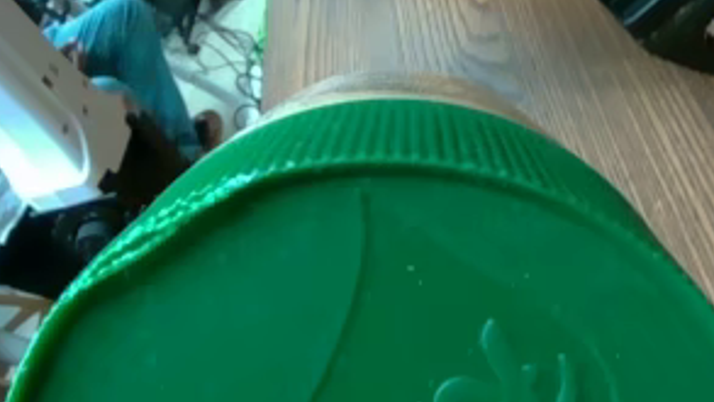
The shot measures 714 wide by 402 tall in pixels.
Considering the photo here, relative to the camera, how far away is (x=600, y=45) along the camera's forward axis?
0.449 metres

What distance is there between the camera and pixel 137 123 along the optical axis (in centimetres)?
47.6

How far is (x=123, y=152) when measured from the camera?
0.465 m

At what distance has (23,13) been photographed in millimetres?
413

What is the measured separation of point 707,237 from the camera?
13.10 inches

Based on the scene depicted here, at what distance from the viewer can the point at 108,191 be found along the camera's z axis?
18.08 inches

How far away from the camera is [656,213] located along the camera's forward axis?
1.181ft
